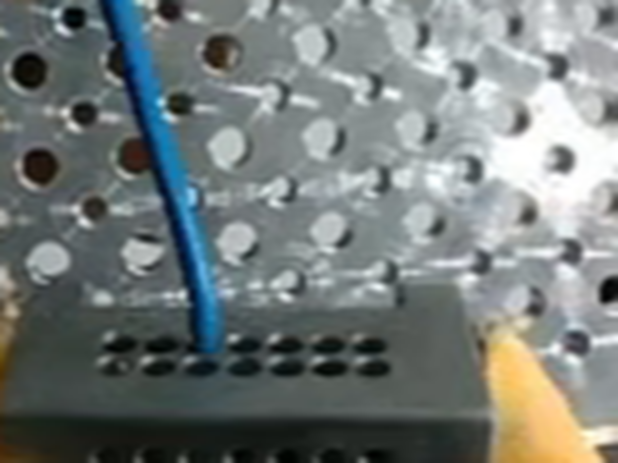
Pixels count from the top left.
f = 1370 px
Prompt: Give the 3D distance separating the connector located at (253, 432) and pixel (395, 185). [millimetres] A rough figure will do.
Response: approximately 188 mm

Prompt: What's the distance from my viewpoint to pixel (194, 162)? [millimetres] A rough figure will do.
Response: approximately 286 mm

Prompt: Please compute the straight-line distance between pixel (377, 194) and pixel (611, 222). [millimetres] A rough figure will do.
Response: approximately 51 mm

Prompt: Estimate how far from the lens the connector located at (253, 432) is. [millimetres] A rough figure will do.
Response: approximately 108 mm

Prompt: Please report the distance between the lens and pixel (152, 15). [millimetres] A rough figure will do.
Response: approximately 281 mm

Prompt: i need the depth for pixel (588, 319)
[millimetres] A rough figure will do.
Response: approximately 302 mm

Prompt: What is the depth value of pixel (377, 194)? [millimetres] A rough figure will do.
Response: approximately 292 mm

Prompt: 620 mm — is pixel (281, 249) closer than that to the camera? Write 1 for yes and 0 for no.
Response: 1

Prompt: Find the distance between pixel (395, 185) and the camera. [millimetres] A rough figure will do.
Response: approximately 292 mm

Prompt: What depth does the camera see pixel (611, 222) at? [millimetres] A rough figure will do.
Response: approximately 300 mm

